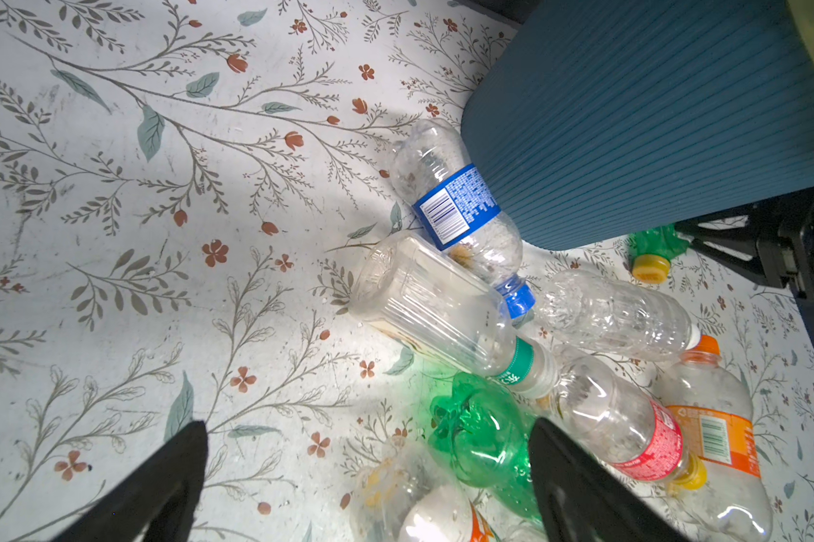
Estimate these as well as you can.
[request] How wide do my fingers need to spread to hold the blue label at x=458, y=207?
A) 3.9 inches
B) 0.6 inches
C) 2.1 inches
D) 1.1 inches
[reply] C) 2.1 inches
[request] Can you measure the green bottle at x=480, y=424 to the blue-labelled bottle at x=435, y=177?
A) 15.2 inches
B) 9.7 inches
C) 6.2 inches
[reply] C) 6.2 inches
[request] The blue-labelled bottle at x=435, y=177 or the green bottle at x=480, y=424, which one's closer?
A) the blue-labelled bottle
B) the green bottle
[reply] B) the green bottle
